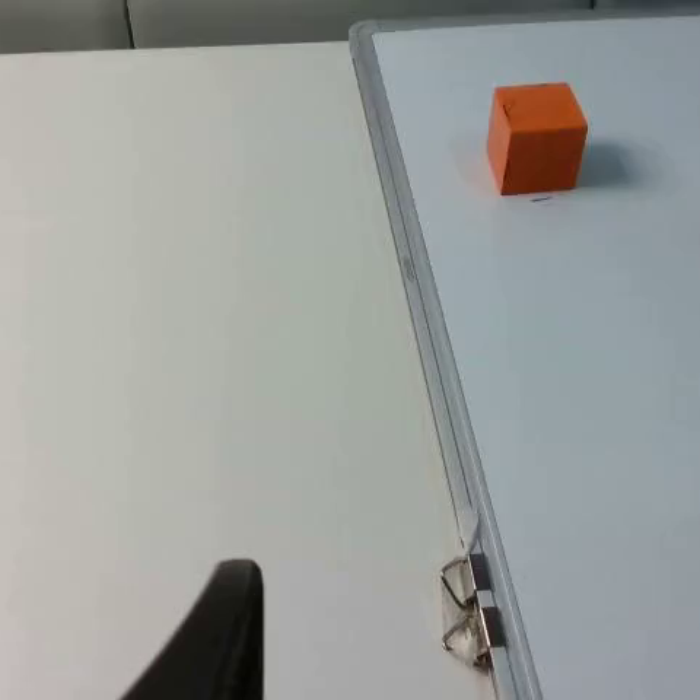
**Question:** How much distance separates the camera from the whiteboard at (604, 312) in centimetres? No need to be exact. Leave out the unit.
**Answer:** 53

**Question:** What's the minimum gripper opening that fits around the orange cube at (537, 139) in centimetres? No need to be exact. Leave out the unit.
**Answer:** 7

